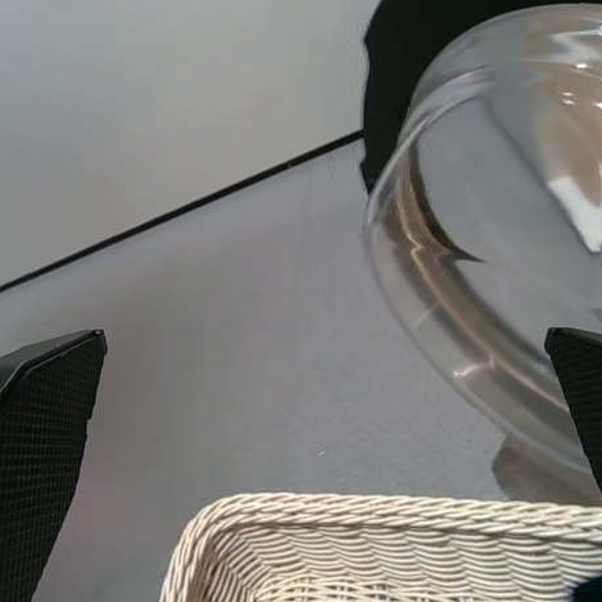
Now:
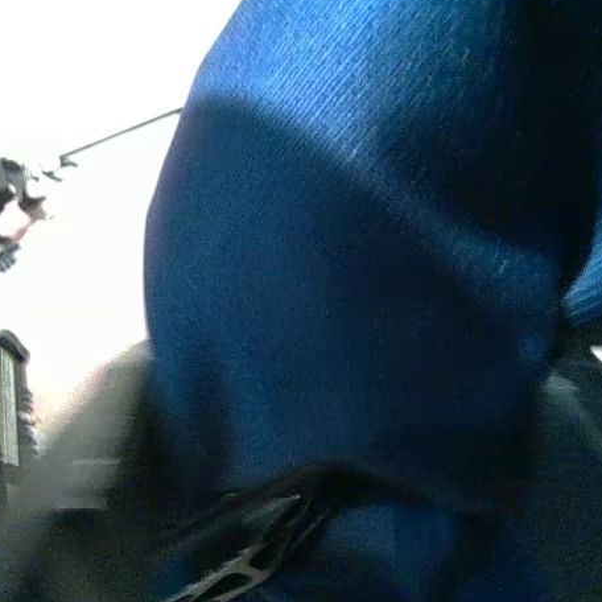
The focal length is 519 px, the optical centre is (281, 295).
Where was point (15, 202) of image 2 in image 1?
out of view
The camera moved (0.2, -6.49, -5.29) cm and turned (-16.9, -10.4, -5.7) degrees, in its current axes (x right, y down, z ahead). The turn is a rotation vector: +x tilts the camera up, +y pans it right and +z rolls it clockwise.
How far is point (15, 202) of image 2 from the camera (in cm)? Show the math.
Same point in image 1: out of view, so can't triangulate
Depth by eye ≈ 215.4 cm
